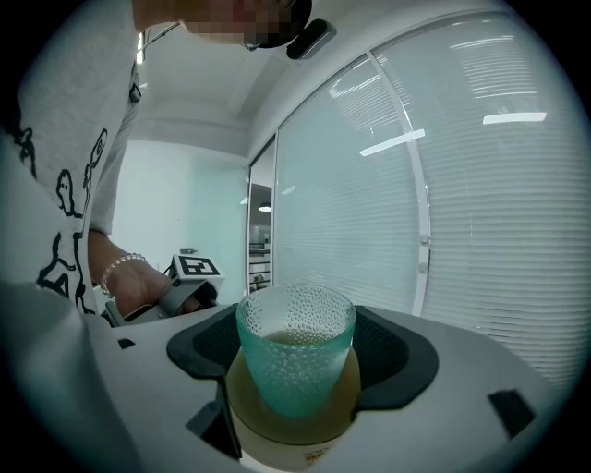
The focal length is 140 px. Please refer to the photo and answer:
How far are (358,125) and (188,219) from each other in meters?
1.993

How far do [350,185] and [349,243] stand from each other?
29.1cm

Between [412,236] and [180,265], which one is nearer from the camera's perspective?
[180,265]

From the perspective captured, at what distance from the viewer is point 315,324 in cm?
9.9

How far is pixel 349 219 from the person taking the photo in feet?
2.160

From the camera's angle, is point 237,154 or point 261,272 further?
point 261,272

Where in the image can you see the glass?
[296,356]

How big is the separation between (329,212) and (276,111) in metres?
1.464

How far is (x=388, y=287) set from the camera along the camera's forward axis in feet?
1.619

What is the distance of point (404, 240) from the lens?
1.495 feet

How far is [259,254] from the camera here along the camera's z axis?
2.350 m

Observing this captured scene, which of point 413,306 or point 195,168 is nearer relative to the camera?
point 413,306

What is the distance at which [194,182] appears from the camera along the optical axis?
5.109 ft

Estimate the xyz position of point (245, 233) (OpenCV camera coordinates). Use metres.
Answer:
(-0.738, -0.022, 1.945)

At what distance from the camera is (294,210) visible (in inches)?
39.92

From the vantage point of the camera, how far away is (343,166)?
682 mm

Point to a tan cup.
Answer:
(294, 426)

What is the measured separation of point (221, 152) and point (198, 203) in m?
0.835

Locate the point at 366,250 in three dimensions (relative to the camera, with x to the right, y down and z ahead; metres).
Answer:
(0.315, 0.072, 0.586)
